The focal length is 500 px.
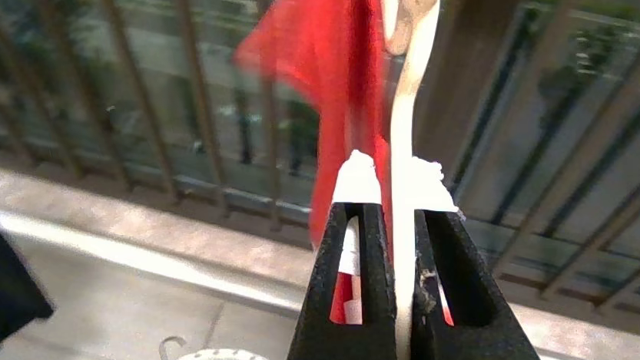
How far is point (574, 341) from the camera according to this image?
3.556ft

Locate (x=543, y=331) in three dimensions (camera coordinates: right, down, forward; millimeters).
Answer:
(512, 347, 1098)

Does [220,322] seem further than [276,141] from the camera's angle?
Yes

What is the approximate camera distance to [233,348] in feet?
4.48

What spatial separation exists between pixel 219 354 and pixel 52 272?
75.6 centimetres

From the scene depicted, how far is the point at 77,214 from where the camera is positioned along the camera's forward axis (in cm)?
130.3

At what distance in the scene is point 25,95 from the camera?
105.6 cm

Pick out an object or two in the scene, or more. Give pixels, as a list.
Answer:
- hanger [404,143]

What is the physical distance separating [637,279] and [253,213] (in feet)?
2.85

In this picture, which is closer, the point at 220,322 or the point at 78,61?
the point at 78,61

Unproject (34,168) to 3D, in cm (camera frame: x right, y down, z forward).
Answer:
(-73.2, -2.9, 130.7)

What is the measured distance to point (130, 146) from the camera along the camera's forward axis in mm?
1168

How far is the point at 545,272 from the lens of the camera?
1093mm

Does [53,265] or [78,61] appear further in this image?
[53,265]

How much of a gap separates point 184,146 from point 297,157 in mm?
270

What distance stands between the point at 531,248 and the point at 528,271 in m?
0.09

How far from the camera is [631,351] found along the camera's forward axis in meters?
1.07

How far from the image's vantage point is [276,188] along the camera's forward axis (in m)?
1.14
